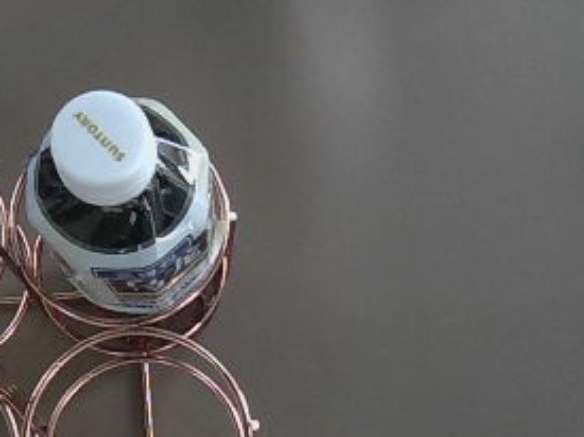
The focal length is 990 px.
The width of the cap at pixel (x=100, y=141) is 30 mm.
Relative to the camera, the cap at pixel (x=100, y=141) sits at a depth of 293 mm.
